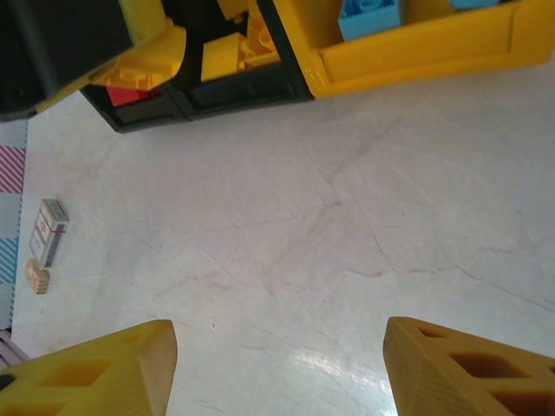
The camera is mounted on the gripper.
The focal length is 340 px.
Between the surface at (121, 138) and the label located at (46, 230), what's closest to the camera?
The nearer to the camera, of the surface at (121, 138) and the label located at (46, 230), is the surface at (121, 138).
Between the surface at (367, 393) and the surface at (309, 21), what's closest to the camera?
The nearer to the camera, of the surface at (367, 393) and the surface at (309, 21), is the surface at (309, 21).
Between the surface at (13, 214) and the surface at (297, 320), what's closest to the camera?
The nearer to the camera, of the surface at (13, 214) and the surface at (297, 320), is the surface at (297, 320).
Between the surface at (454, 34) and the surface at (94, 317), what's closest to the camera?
The nearer to the camera, of the surface at (454, 34) and the surface at (94, 317), is the surface at (454, 34).
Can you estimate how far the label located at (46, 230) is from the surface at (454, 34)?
A straight line from the surface at (454, 34) to the label located at (46, 230) would be 54.2 centimeters long.
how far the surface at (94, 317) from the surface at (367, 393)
The actual distance between the surface at (94, 317) and the surface at (367, 393) is close to 36.1 centimeters.
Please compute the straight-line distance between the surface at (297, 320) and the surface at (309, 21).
In the real scene, the surface at (297, 320) and the surface at (309, 21) are separated by 19.6 centimeters, point to point.
